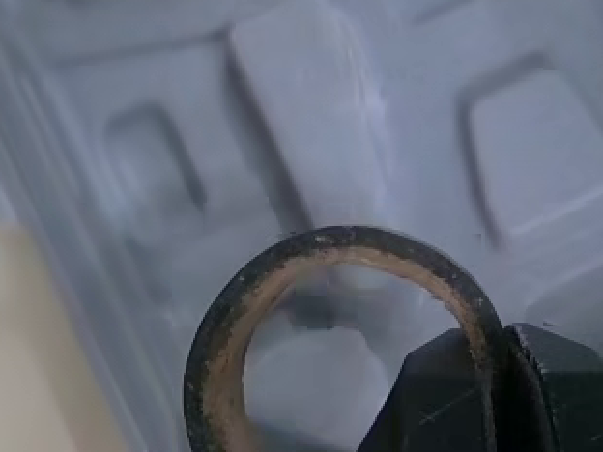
I'd like to know the distance between the point at <329, 99> and the point at <130, 178>. [centimetres] Number only.
3.8
dist the point at <163, 153> to the point at <515, 169> in centimetres? Number only.
6.4
How far are the point at <6, 321> and the point at <261, 74> from each other in centimetres? Number only.
6.7
How far from the camera would you say the point at <6, 321> is in centimetres? Number only.
15.2
depth of the point at <536, 342>
[centimetres] Number only.
8.1
Range to the point at <163, 153> in centimetres? Number only.
14.4
Depth to the point at <515, 169>, please. [centimetres] Number only.
13.6
At what distance from the camera does the point at <329, 99> appear in centimetres? Number only.
14.2
